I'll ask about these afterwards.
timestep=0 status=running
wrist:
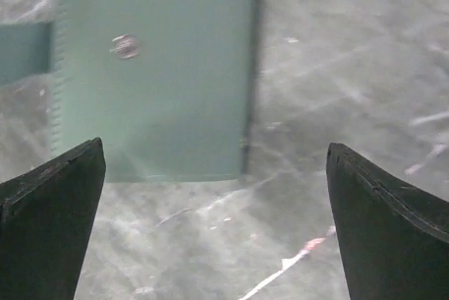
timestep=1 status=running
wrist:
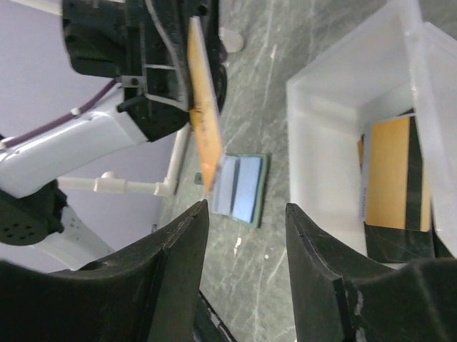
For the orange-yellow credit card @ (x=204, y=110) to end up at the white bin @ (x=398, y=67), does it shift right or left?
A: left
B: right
B
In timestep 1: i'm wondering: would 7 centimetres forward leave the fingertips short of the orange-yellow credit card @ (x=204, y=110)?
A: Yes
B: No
B
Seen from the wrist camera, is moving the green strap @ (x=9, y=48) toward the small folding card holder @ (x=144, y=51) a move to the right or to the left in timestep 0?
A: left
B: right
B
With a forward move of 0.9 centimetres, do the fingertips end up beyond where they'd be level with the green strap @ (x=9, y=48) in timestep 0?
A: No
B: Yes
A
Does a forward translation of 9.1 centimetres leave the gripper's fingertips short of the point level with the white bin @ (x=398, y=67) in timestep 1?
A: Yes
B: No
A
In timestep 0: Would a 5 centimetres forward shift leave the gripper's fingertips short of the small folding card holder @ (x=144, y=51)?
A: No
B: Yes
A
